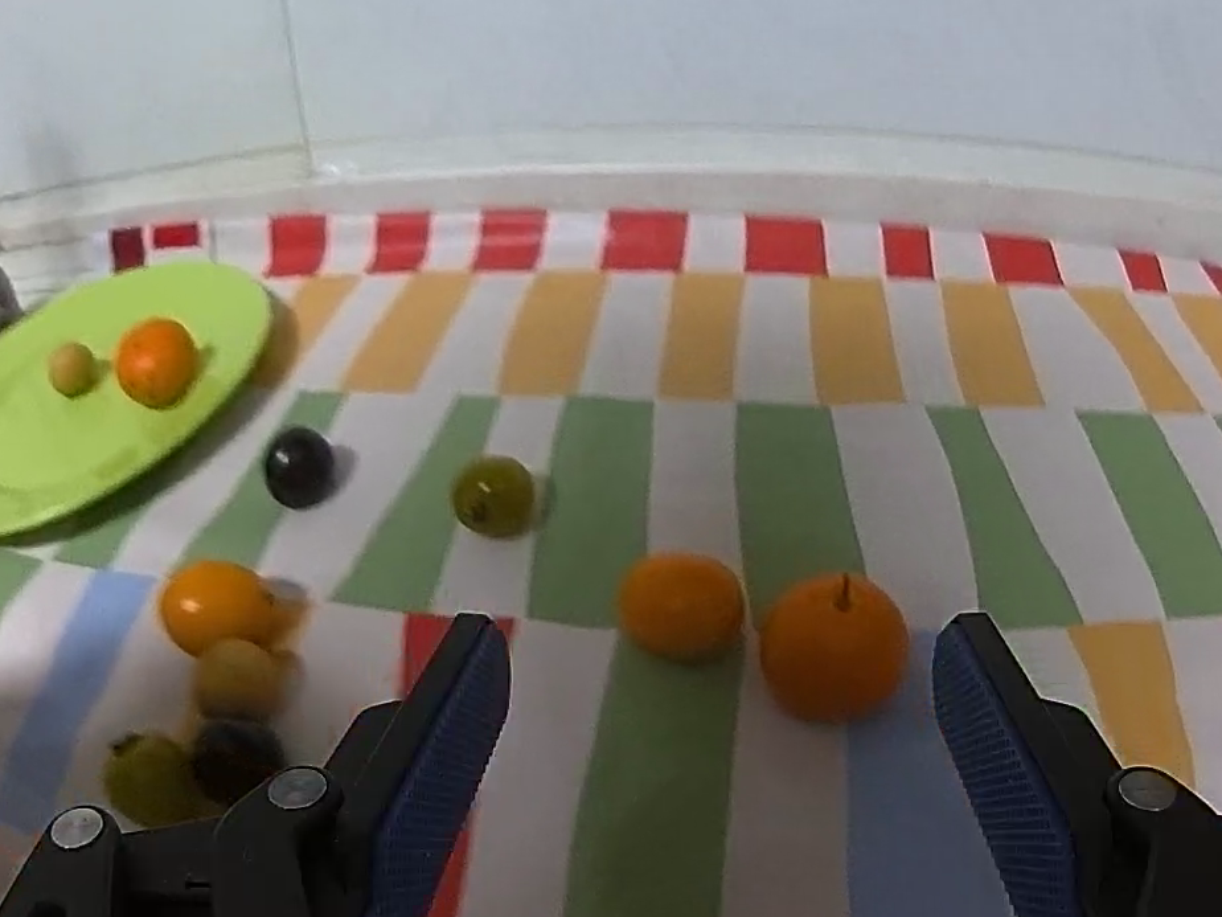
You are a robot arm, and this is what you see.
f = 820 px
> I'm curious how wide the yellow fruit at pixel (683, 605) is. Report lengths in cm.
roughly 3.6cm
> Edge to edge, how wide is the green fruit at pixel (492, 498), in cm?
roughly 2.8cm
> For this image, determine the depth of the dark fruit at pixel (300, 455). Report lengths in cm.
roughly 26.5cm
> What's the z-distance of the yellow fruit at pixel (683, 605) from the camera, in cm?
roughly 21.8cm
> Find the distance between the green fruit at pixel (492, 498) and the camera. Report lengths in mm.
roughly 255mm
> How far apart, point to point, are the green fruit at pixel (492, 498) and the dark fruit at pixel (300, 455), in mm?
roughly 79mm
